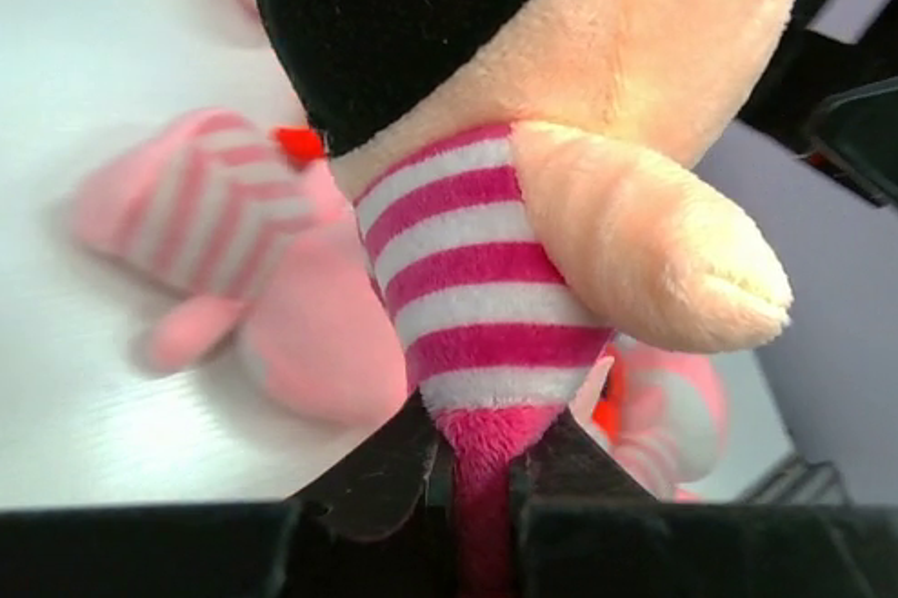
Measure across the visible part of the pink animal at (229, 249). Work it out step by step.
Physical size ~ 15.0 cm
Edges: (162, 133), (327, 419)
Apparent size = sqrt((327 - 162)**2 + (419 - 133)**2) = 330 px
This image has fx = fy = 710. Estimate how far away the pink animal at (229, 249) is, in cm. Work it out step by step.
Depth = focal length * physical size / apparent size = 710 * 15.0 / 330 = 32.3 cm
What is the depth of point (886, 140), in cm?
21.2
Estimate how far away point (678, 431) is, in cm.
47.0
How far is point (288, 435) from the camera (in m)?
0.370
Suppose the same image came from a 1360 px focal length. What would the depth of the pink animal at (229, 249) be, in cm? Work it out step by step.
Depth = focal length * physical size / apparent size = 1360 * 15.0 / 330 = 61.8 cm
